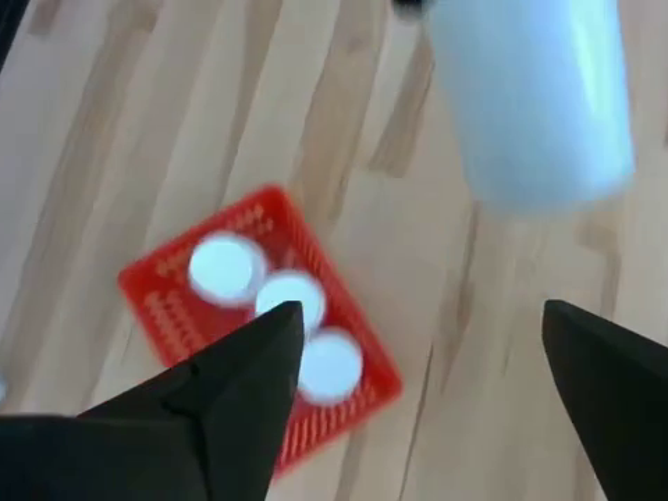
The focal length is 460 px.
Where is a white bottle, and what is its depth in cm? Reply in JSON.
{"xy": [528, 53], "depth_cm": 8.9}
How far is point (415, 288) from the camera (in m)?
0.336
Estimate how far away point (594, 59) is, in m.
0.091
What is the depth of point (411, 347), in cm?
32.9
